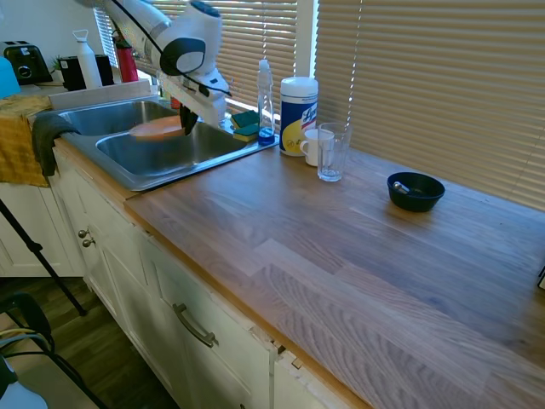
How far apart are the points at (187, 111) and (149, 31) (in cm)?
25.1
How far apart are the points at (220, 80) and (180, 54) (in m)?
0.156
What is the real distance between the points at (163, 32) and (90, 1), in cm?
17.9
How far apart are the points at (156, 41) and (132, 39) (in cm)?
7.0
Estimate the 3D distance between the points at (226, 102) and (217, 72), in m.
0.071
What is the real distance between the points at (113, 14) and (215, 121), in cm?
29.5
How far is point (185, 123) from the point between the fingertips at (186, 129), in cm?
2.9
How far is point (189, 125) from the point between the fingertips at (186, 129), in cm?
3.8
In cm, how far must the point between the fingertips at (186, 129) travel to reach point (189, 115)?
6.6
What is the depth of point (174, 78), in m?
0.832
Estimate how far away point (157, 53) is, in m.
0.644
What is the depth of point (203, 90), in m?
0.774
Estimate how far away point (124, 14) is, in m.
0.646
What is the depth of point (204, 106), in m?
0.821
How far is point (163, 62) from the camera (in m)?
0.651
